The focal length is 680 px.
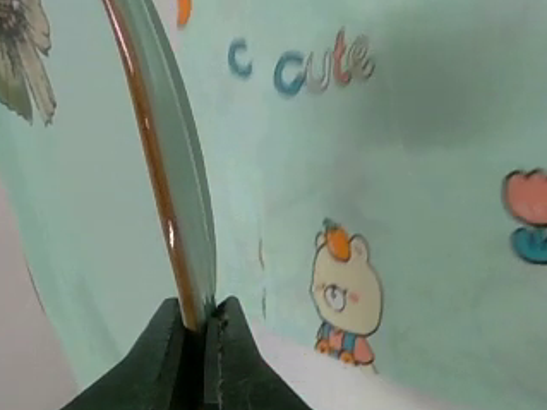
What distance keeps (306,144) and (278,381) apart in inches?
12.70

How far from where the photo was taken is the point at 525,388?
285 millimetres

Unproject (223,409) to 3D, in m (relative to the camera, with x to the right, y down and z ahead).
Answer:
(-0.006, 0.025, 0.083)

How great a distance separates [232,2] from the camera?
47.6 cm

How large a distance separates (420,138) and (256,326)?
0.787 ft

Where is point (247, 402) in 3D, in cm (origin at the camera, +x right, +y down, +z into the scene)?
(-0.3, 2.5, 8.6)

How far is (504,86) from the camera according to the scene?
27.4 cm

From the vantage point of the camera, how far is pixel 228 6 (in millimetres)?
482

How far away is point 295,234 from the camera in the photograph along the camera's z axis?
44.0 cm

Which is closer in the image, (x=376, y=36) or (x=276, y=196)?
(x=376, y=36)

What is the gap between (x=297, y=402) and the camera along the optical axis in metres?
0.087

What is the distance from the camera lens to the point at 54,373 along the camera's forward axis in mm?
841

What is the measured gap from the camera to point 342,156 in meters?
0.379

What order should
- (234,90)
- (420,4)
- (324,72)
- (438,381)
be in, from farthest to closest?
(234,90) > (324,72) > (438,381) > (420,4)

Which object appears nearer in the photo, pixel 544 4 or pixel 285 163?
pixel 544 4

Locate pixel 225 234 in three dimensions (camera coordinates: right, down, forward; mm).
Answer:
(-39, 23, 540)

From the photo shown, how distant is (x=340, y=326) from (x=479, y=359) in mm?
112

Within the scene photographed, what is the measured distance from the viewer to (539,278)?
27.2cm

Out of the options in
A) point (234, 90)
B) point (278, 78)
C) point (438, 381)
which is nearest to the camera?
point (438, 381)

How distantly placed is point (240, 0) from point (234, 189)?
13.7cm

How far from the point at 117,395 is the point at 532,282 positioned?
0.735ft

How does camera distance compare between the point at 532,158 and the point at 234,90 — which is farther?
the point at 234,90

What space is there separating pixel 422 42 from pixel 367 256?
0.391ft
